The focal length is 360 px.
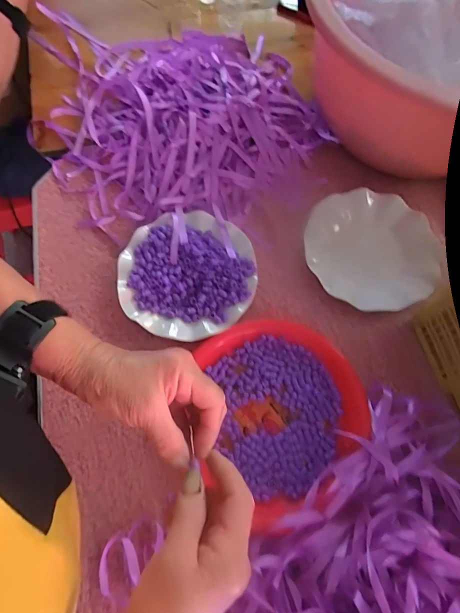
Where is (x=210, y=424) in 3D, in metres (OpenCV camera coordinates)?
(-0.016, 0.096, 0.289)

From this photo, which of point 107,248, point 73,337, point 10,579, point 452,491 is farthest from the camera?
point 107,248

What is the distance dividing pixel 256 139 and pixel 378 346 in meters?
0.35

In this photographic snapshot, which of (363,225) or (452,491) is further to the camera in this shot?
(363,225)

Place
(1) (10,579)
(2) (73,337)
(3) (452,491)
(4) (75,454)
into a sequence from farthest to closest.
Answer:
1. (4) (75,454)
2. (3) (452,491)
3. (2) (73,337)
4. (1) (10,579)

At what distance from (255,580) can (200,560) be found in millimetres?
163

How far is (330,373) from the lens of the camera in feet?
1.48

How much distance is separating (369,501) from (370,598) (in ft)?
0.28

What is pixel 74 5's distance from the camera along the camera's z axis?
719 mm

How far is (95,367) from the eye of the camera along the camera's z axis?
27.9 centimetres

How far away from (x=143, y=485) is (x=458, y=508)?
0.35 meters

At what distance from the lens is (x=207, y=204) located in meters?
0.54

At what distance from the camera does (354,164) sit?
570 millimetres

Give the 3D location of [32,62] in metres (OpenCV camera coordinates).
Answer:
(-0.355, -0.440, 0.641)

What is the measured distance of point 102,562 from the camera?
38.5cm

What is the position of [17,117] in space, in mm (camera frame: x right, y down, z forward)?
(-435, -387, 728)

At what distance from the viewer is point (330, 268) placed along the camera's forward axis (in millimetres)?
507

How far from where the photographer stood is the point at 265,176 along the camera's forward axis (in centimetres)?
55.6

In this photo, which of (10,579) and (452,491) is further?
(452,491)

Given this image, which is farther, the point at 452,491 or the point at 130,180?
the point at 130,180

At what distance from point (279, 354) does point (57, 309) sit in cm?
27.2

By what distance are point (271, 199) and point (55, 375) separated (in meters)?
0.41

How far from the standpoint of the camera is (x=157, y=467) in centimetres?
43.0
